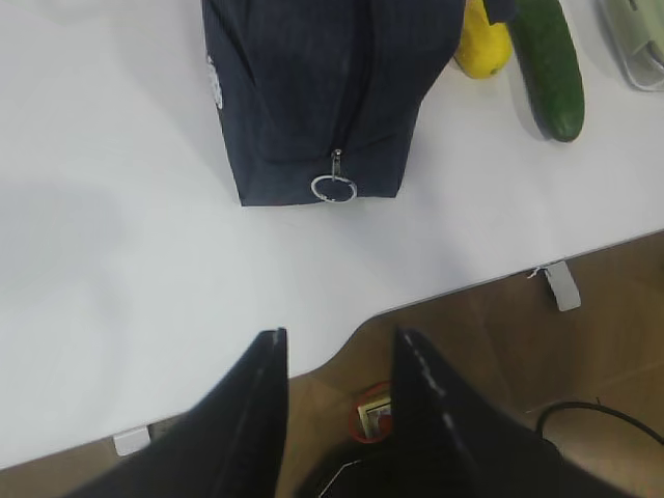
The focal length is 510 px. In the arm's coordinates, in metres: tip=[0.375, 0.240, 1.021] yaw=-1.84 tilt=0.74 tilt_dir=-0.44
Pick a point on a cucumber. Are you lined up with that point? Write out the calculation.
Cucumber: at (537, 26)
Going straight down, the gripper lands at: (279, 409)
Offset right in the picture ≈ 0.209 m
Offset up in the picture ≈ 0.322 m
Picture right, in the arm's axes = (cos(yaw), sin(yaw)) = (cos(-1.84), sin(-1.84)) = (-0.266, -0.964)
Picture up, in the arm's axes = (-sin(yaw), cos(yaw)) = (0.964, -0.266)
Move = offset right × picture right + offset up × picture up = 0.209 × (-0.266, -0.964) + 0.322 × (0.964, -0.266) = (0.255, -0.287) m
Goal = tip + move = (0.375, 0.240) + (0.255, -0.287) = (0.630, -0.047) m
Distance to move = √(0.255² + (-0.287)²) = 0.384 m
Lined up (within 0.02 m)? 0.384 ≥ 0.02, so no
